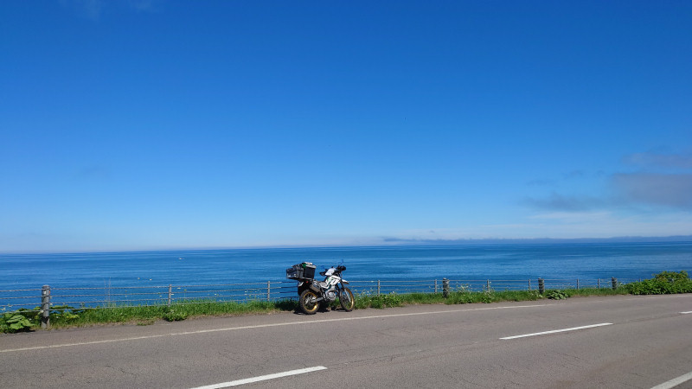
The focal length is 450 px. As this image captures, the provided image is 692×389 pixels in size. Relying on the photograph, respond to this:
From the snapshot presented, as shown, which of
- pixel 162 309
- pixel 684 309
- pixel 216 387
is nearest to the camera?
pixel 216 387

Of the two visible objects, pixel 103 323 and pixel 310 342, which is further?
pixel 103 323

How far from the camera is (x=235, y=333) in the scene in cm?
1048

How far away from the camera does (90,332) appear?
10484 millimetres

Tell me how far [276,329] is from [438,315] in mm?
5959

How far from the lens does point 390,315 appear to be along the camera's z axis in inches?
558

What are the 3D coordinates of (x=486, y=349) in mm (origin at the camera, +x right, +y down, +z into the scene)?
(2846, 3143, 9047)

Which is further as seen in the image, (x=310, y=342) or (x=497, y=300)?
(x=497, y=300)

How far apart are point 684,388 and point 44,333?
1266 cm

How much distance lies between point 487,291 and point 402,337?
38.8ft

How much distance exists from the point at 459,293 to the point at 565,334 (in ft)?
31.2

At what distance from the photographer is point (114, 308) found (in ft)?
43.4

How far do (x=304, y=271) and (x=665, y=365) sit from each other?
9.34 metres

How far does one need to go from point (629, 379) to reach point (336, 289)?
357 inches

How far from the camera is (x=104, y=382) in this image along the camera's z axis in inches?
253

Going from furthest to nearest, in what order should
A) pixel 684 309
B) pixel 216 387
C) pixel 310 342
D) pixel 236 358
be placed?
pixel 684 309
pixel 310 342
pixel 236 358
pixel 216 387

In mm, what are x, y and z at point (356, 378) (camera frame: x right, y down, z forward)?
(163, 2777, 6750)

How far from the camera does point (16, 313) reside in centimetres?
1087

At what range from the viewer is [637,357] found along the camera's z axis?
28.5 feet

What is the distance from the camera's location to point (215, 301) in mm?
15305

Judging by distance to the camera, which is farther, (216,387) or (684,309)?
(684,309)

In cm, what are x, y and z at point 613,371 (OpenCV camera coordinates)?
(454, 300, 759)

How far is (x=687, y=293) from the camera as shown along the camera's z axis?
26.5m
